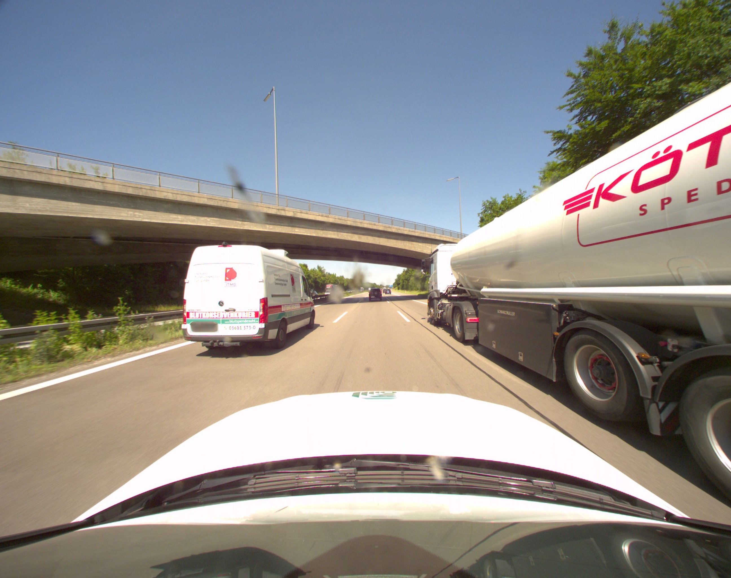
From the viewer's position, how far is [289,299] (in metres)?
8.05

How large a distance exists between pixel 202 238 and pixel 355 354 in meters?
21.5

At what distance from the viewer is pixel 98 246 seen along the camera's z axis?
22433 millimetres

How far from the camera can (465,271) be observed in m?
8.21

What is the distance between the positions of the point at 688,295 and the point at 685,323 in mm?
813

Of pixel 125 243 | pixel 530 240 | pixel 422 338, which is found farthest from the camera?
pixel 125 243

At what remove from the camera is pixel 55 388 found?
4.40 meters

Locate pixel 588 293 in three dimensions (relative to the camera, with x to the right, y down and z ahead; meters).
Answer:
(2.54, 0.07, 3.19)

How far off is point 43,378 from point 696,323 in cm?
946

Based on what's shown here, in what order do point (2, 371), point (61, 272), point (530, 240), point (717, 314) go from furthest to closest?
point (61, 272) → point (2, 371) → point (530, 240) → point (717, 314)

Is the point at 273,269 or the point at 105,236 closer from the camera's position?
the point at 273,269

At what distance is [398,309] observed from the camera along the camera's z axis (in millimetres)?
20255

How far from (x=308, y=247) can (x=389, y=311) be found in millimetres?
19511

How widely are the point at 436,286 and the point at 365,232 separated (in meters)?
18.3

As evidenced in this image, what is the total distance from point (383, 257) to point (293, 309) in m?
36.2

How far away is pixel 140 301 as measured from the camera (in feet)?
114

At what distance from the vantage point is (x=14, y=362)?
5729 millimetres

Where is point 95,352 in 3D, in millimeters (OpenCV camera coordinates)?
(-6857, 1610, 6823)

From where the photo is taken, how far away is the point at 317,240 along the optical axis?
26.4 metres

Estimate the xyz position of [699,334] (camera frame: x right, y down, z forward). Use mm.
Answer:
(3314, 465, 2755)

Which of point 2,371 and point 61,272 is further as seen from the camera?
point 61,272

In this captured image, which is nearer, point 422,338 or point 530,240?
point 530,240

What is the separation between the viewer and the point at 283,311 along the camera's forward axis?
24.1ft
